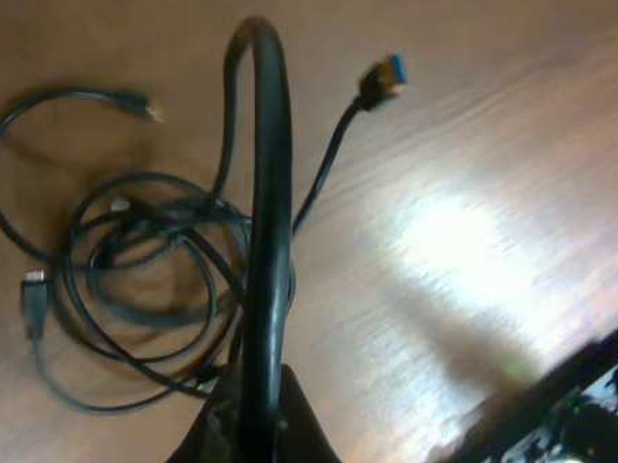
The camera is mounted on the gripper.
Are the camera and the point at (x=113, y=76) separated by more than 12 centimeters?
yes
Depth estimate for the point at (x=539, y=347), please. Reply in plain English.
Estimated at 50.7 centimeters.
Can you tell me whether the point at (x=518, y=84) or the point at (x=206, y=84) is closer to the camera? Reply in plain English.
Should be the point at (x=206, y=84).
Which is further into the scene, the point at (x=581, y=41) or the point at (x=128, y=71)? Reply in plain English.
That's the point at (x=581, y=41).
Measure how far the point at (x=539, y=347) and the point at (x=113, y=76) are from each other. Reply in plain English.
roughly 49.6 centimeters
